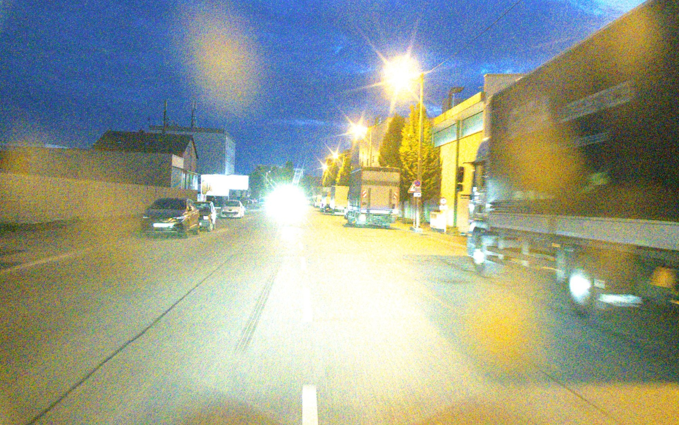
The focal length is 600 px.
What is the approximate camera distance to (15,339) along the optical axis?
679 cm

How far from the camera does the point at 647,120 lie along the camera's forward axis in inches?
230

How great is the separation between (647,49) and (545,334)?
3350 millimetres

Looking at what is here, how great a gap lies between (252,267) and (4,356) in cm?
816

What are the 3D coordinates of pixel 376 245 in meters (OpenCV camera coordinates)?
(1.32, 1.13, 21.53)

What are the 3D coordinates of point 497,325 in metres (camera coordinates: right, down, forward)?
(2.08, 1.41, 7.82)

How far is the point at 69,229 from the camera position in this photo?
24.0 meters

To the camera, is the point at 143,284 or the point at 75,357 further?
the point at 143,284

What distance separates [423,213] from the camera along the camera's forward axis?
1770 inches

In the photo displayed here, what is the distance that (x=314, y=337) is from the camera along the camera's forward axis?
22.8ft

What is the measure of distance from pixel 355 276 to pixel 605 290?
567 cm

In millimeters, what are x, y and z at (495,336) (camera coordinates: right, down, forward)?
(1869, 1418, 7150)

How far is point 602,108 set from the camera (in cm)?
785

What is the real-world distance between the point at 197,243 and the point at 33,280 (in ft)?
31.1

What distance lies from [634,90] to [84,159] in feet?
216

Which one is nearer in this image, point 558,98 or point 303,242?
point 558,98

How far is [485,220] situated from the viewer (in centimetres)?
1351

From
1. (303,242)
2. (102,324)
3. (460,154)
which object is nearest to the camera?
(102,324)

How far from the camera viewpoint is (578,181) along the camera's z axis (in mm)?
8418

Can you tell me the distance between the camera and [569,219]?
8.93 metres

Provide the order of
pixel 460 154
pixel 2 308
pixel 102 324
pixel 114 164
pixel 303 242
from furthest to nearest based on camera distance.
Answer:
pixel 114 164
pixel 460 154
pixel 303 242
pixel 2 308
pixel 102 324

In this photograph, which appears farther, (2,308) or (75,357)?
(2,308)

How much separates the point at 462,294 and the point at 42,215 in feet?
69.4
